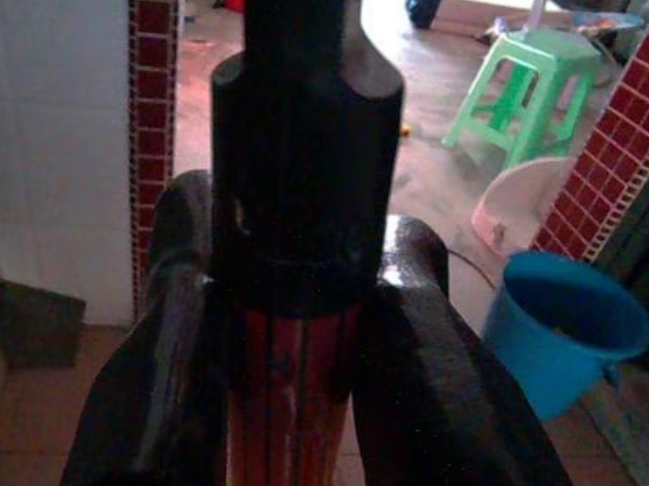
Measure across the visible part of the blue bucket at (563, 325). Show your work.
Physical size ≈ 27.1 cm
Edge pixels: (511, 257), (601, 376)
Apparent size = √((601 − 511)² + (376 − 257)²) = 149 px
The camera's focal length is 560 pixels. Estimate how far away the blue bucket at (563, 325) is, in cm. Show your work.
Distance = focal length × physical size ÷ apparent size = 560 × 27.1 ÷ 149 = 101.9 cm
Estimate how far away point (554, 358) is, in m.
0.98
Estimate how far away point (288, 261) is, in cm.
6.9
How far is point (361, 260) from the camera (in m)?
0.07
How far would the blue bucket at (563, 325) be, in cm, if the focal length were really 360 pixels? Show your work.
Distance = focal length × physical size ÷ apparent size = 360 × 27.1 ÷ 149 = 65.5 cm
